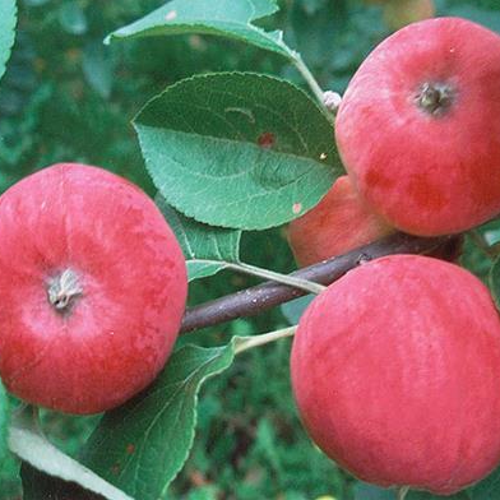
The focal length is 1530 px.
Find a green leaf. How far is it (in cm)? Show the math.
Pixel: (239, 149)
Edge pixels: (137, 129), (341, 170)
Size in pixels = √((341 − 137)² + (170 − 129)²) = 208 px
True size ≈ 6.2 cm
Distance from the camera = focal length × true size / size in pixels = 1530 × 6.2 / 208 = 45.6 cm
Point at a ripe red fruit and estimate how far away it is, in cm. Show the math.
Pixel: (74, 288)
Edge pixels: (56, 166), (92, 411)
Size in pixels = √((92 − 56)² + (411 − 166)²) = 248 px
True size ≈ 6.3 cm
Distance from the camera = focal length × true size / size in pixels = 1530 × 6.3 / 248 = 38.9 cm
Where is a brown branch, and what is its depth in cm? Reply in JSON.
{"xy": [434, 245], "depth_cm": 43.7}
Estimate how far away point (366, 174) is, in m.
0.415
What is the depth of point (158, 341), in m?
0.400
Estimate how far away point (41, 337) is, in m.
0.386
